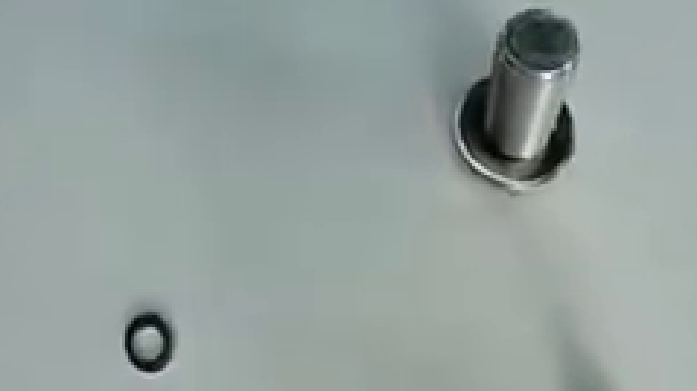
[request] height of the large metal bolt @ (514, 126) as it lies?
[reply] 69 mm
